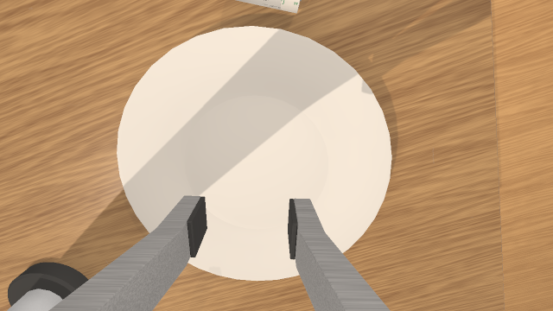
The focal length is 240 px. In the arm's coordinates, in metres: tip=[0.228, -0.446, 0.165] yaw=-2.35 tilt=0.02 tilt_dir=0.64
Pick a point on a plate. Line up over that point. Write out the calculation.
Plate: at (254, 145)
Spot straight below the gripper: (262, 140)
Gap right in the picture ≈ -0.008 m
Gap up in the picture ≈ -0.006 m
Picture right, in the arm's axes = (cos(yaw), sin(yaw)) = (cos(-2.35), sin(-2.35)) = (-0.703, -0.711)
Picture up, in the arm's axes = (-sin(yaw), cos(yaw)) = (0.711, -0.703)
Move = gap right × picture right + gap up × picture up = -0.008 × (-0.703, -0.711) + (-0.006) × (0.711, -0.703) = (0.001, 0.010) m
Goal = tip + move = (0.228, -0.446) + (0.001, 0.010) = (0.229, -0.436) m
Distance to move = √(0.001² + 0.010²) = 0.010 m
Lined up before moving (within 0.02 m)? 0.010 < 0.02, so yes
